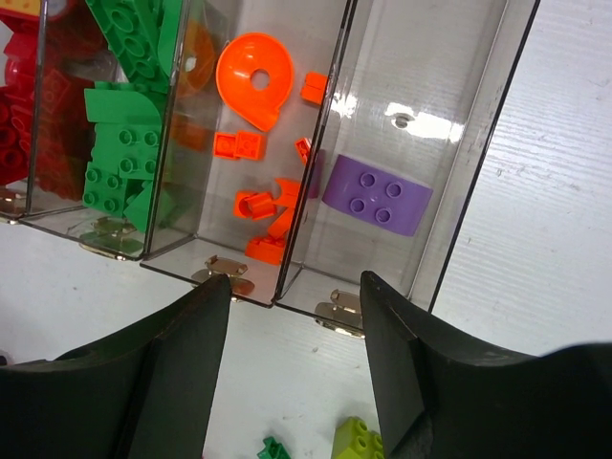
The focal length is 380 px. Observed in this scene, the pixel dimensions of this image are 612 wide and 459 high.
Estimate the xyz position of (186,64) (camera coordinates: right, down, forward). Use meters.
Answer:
(-0.063, -0.087, 0.195)

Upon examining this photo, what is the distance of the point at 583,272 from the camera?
0.753 feet

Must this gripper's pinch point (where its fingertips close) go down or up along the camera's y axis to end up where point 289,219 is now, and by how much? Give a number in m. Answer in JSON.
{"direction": "up", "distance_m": 0.028}

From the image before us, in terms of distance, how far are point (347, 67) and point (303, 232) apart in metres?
0.103

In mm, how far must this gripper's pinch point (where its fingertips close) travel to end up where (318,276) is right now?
105

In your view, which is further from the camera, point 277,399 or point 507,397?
point 277,399

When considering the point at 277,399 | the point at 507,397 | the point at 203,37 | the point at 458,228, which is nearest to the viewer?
the point at 507,397

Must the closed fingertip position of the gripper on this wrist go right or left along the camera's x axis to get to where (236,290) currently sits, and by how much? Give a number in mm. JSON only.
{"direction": "left", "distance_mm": 34}

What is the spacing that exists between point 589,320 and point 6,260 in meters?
0.431

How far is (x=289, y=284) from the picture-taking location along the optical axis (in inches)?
8.64

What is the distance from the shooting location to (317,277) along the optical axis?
0.251 metres

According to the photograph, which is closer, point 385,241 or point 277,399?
point 385,241

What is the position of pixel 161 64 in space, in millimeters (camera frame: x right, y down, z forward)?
(-85, -97, 217)

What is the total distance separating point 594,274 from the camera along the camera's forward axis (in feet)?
0.750

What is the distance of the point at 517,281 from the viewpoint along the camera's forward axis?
0.779 ft

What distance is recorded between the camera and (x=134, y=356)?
0.071m

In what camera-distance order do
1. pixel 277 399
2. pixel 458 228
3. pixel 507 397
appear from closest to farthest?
pixel 507 397
pixel 458 228
pixel 277 399

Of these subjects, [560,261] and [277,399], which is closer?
[560,261]

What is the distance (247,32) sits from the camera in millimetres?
235

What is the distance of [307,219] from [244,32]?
0.124 meters

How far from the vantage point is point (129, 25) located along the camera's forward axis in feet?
0.688

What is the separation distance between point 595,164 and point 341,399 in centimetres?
22.3

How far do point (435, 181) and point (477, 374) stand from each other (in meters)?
0.203

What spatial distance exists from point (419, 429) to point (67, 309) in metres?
0.319

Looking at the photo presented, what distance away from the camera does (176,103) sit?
0.196 metres

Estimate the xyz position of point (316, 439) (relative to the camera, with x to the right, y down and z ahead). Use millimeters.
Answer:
(7, 158, 286)

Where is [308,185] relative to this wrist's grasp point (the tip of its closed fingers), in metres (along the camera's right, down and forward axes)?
(0.005, -0.042, 0.040)
